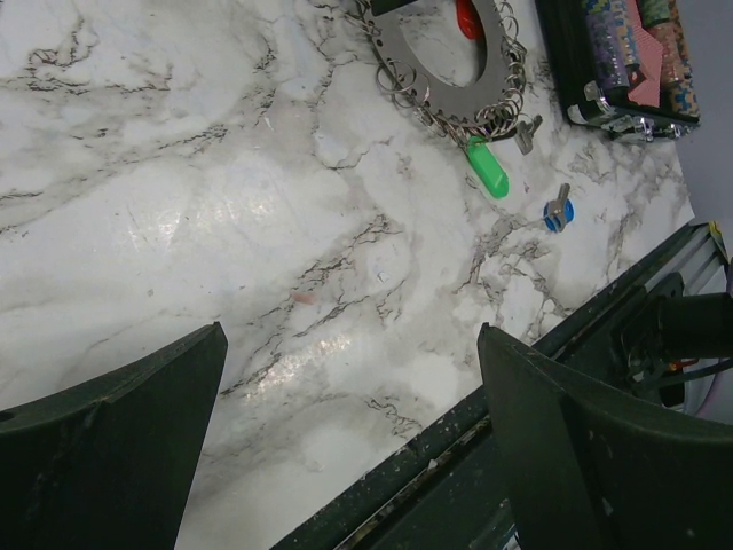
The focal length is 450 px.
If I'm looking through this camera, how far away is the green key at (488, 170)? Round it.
About 31 cm
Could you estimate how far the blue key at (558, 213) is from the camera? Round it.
About 36 cm
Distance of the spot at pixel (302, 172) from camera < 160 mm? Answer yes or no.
No
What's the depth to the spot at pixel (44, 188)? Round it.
About 15 cm
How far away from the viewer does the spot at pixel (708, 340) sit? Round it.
About 41 cm
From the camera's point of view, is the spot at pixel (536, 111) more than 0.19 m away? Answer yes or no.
Yes
